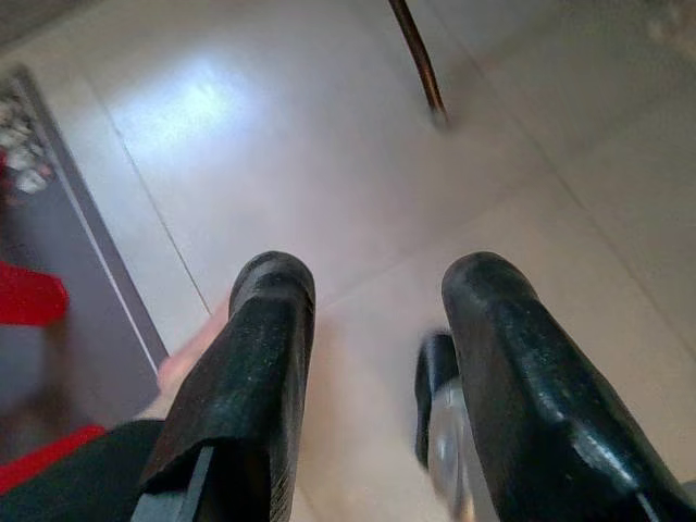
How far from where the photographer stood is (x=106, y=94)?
758mm

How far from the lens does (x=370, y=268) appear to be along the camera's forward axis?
0.65m

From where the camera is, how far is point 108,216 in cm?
70.9

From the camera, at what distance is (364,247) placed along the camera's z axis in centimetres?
65.3

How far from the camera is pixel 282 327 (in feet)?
0.22

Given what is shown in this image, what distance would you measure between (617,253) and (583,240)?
51 mm

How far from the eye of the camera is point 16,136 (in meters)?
0.78

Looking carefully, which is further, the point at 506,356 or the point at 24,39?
the point at 24,39

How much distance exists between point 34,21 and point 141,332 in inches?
24.93

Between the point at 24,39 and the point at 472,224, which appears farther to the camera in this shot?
the point at 24,39

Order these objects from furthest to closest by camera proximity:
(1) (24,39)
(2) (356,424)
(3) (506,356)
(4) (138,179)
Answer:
(1) (24,39)
(4) (138,179)
(2) (356,424)
(3) (506,356)

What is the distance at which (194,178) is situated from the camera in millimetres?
692

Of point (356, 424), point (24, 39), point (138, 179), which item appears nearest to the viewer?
point (356, 424)

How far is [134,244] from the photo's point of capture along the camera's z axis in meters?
0.70

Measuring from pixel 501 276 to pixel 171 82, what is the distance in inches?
31.15

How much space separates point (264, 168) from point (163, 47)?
0.31 m

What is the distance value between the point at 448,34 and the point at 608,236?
39.6 cm

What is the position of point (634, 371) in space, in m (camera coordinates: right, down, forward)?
(0.391, 0.153, 0.607)

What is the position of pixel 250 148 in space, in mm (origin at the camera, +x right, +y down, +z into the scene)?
(-159, -177, 694)

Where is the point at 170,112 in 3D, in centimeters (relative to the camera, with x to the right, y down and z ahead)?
(-30.0, -24.5, 72.6)

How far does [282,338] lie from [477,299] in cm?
3.8

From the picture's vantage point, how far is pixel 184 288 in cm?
68.5

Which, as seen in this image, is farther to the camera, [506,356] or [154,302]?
[154,302]
